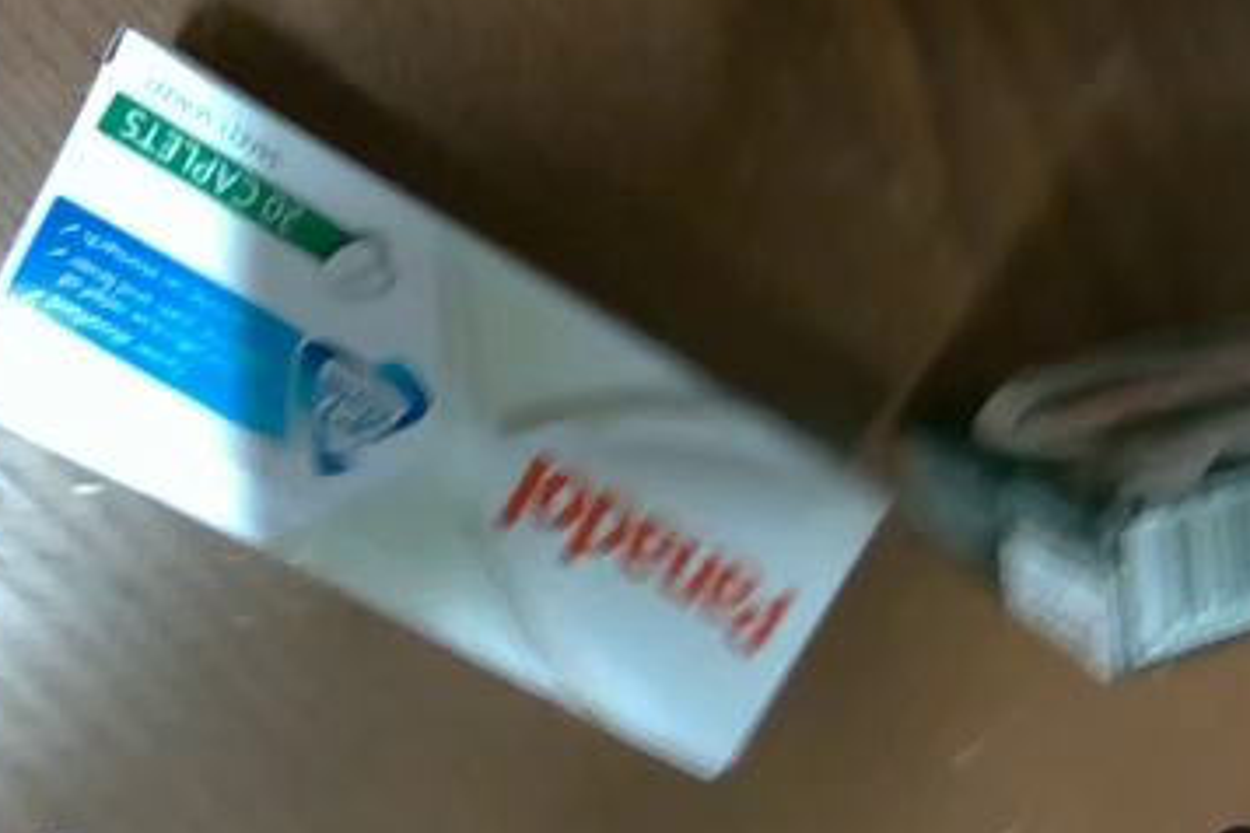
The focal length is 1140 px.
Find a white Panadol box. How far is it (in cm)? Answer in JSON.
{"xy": [257, 337], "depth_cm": 14.5}
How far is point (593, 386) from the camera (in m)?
0.159
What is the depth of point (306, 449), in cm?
15.0
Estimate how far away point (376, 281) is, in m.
0.148
